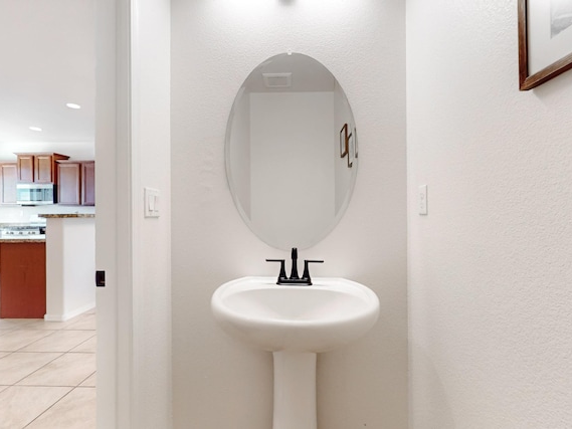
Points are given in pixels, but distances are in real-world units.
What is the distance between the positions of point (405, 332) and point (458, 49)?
1165 mm

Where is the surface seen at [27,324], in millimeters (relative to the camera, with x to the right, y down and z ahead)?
(-2747, 1165, 3468)

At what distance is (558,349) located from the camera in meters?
0.65

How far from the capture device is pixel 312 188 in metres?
1.59

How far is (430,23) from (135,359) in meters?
1.67

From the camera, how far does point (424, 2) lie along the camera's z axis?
131cm

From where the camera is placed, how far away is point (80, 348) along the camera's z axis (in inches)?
111

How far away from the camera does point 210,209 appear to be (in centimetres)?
157

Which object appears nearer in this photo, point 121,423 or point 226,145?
point 121,423

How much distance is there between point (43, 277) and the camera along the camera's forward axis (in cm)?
360

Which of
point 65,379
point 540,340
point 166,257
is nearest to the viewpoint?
point 540,340

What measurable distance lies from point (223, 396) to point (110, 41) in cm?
155

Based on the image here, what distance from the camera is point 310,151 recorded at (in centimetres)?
160

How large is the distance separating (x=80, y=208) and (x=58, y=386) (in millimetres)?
5418

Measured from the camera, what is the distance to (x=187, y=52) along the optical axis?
156 cm

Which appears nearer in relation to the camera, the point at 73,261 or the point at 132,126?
the point at 132,126

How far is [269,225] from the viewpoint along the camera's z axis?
1.58 metres

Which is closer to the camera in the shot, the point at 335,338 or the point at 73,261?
the point at 335,338

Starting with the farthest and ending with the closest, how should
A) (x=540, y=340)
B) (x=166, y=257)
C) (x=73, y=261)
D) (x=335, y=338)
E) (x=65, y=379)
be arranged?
(x=73, y=261)
(x=65, y=379)
(x=166, y=257)
(x=335, y=338)
(x=540, y=340)

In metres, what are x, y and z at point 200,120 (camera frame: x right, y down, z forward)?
(-0.41, -0.46, 1.57)

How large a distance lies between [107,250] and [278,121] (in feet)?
3.13

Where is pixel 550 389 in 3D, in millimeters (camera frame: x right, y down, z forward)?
(543, 359, 672)

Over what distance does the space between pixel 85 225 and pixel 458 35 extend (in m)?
4.10
